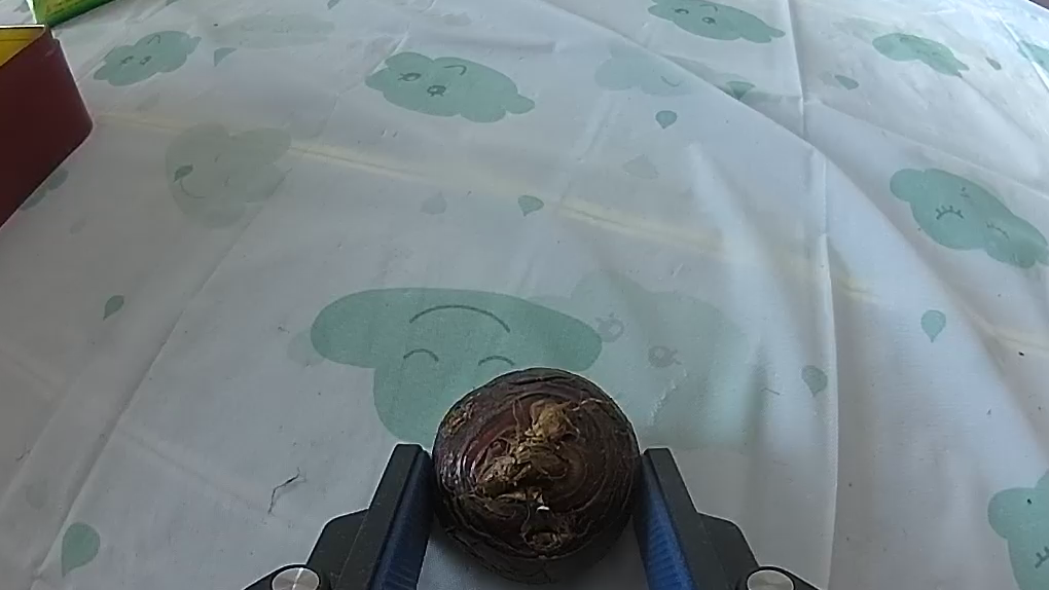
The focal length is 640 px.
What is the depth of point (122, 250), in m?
0.172
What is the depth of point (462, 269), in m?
0.167
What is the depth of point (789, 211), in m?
0.182
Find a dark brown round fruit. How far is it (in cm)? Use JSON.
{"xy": [535, 468], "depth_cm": 10.4}
